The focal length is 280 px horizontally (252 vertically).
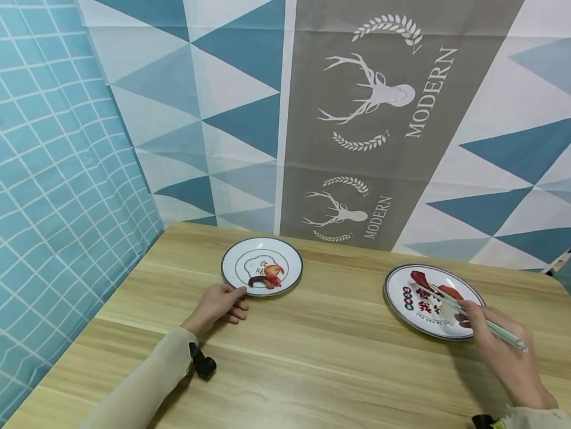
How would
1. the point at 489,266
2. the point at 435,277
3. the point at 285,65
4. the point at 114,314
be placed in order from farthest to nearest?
the point at 489,266
the point at 435,277
the point at 114,314
the point at 285,65

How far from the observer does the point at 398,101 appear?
0.488 m

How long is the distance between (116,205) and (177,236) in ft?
0.648

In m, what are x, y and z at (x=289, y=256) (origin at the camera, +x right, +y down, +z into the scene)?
(0.009, 0.117, 0.704)

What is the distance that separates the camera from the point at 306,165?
0.608 meters

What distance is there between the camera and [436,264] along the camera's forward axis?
0.716m

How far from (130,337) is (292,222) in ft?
1.523

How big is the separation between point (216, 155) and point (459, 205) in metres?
0.542

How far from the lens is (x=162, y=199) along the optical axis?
0.739m

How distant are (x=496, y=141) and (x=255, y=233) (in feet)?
1.829

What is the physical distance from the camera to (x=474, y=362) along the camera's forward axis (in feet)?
1.752

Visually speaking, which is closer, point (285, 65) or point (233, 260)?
point (285, 65)

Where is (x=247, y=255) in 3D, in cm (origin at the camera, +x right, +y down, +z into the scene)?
(-9.7, 11.7, 70.4)

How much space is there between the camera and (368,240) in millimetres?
741

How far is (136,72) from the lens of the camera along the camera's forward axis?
0.509 m

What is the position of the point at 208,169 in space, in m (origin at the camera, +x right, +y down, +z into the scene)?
(-0.191, -0.122, 0.668)

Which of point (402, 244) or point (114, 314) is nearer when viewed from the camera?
point (114, 314)

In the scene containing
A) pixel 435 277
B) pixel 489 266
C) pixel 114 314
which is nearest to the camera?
pixel 114 314

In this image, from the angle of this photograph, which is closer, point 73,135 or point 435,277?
point 73,135

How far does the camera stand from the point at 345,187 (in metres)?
0.633

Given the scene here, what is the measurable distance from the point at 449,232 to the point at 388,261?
15.4 cm

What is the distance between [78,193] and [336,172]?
0.533 m

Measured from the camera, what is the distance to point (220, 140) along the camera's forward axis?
59.9 cm
